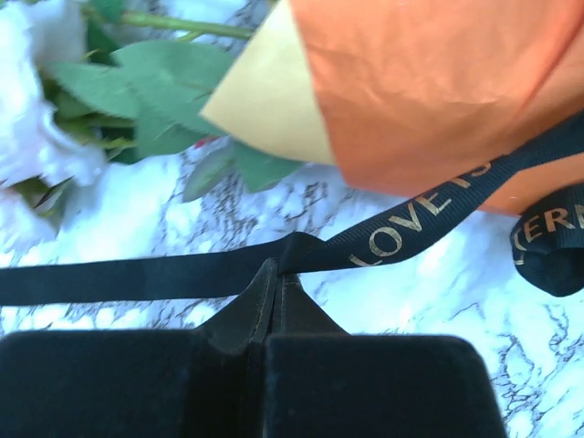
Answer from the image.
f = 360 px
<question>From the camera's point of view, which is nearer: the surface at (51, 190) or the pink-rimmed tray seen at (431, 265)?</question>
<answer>I'd need a view that shows the pink-rimmed tray, and this one doesn't.</answer>
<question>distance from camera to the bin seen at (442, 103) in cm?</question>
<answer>I don't see the bin anywhere in the frame.</answer>
<question>Tell me: the black ribbon seen at (411, 214) or the surface at (310, 307), which is nearer the camera?</question>
<answer>The surface at (310, 307) is closer to the camera.</answer>
